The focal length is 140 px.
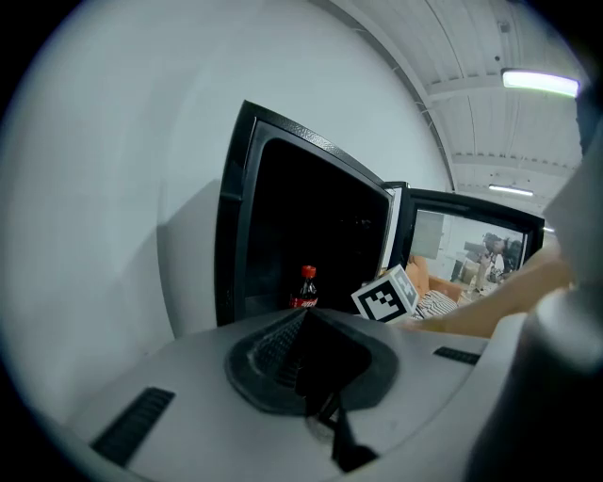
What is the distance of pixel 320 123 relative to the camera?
54.4cm

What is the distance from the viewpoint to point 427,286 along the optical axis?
4.211 feet

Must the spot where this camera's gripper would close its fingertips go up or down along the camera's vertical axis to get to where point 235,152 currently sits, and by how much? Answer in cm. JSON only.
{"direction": "up", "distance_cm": 13.9}

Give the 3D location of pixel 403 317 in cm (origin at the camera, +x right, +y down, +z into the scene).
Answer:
(13.1, 10.3, 15.0)

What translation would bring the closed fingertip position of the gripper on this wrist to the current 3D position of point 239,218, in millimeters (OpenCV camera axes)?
(-72, -74, 24)

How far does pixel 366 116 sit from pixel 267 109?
3.165 ft

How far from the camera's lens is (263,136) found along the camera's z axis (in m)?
0.131

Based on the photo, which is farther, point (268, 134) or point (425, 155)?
point (425, 155)

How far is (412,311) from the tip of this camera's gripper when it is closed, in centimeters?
14.4

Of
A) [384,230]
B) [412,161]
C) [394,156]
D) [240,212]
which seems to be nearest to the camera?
[240,212]

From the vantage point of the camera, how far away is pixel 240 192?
130mm

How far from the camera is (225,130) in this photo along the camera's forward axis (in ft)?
1.201

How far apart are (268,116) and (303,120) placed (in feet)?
1.728

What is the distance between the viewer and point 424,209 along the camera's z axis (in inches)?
10.80

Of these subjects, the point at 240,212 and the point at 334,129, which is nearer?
the point at 240,212

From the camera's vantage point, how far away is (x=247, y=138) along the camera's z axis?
121 millimetres

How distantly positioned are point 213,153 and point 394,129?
1.321 metres

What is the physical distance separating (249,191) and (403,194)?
1.083ft

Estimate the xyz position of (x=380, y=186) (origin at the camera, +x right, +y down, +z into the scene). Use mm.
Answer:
(171, -119, 286)

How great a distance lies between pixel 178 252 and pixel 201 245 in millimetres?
79

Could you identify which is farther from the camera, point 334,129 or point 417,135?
point 417,135

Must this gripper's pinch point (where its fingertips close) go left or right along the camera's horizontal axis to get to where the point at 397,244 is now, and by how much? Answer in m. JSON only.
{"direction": "right", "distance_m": 0.208}

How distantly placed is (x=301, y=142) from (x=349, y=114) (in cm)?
77.4

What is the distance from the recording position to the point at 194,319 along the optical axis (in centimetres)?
41.6

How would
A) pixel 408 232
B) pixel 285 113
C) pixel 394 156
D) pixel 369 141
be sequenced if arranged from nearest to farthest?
pixel 408 232 < pixel 285 113 < pixel 369 141 < pixel 394 156

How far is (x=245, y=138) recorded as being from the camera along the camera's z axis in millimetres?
120

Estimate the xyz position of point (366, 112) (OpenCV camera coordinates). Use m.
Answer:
(0.398, -0.815, 0.685)
